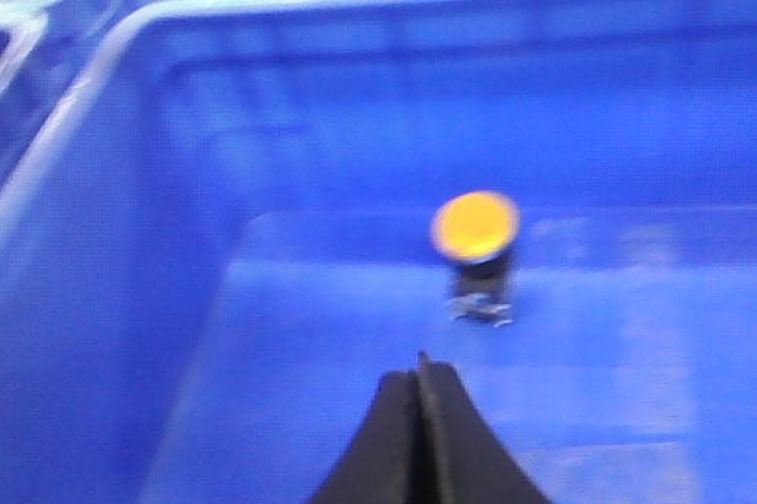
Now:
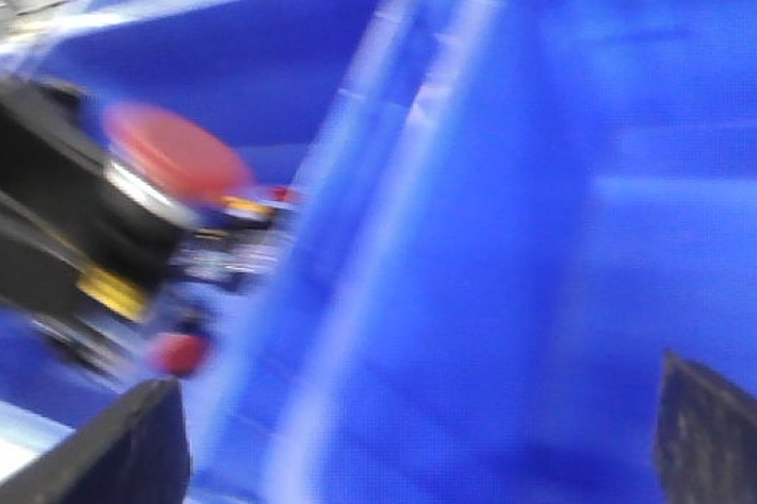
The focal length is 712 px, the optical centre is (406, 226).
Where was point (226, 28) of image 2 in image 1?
out of view
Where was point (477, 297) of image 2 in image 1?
[57, 400]
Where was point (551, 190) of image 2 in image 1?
[165, 276]
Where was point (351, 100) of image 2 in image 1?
out of view
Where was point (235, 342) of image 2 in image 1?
out of view
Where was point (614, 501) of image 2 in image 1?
out of view
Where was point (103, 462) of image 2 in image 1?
on the gripper
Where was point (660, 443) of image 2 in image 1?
on the gripper
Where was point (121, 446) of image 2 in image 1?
on the gripper
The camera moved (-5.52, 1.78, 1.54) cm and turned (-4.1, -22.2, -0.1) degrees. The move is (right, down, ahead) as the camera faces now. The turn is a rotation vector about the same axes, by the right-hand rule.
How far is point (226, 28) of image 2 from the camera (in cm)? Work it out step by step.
In image 1: out of view, so can't triangulate
Depth by eye ≈ 53.4 cm
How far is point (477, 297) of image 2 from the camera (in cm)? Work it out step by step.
In image 1: (57, 400)
Lens distortion: small
With the camera's turn undone = (57, 400) rotated by (4.1, 22.2, 0.1) degrees = (360, 332)
Parallax in x = 360 − 477 = -117 px
Pixels from centre = 360 − 406 = -46 px
Depth = (focal length × move right − pixels from centre × move ahead) ÷ parallax = (712 × (-5.52) − (-46) × 1.54) ÷ (-117) = (-3930.24 − (-70.84)) ÷ (-117) = -3859.4 ÷ (-117) = 33.0 cm
